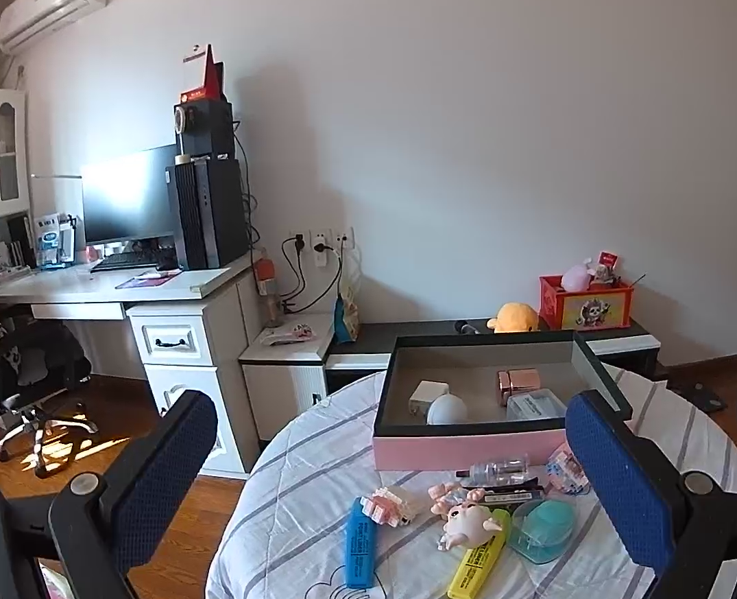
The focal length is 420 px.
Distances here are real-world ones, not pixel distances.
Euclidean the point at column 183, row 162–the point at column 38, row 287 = 0.87 m
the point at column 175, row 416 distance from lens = 0.09 m
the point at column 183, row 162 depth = 1.25 m
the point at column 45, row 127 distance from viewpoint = 1.63 m
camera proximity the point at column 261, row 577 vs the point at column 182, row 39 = the point at column 261, row 577
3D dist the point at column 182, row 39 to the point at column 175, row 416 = 1.94 m
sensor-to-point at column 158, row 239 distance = 1.61 m
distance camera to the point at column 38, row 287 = 1.36 m
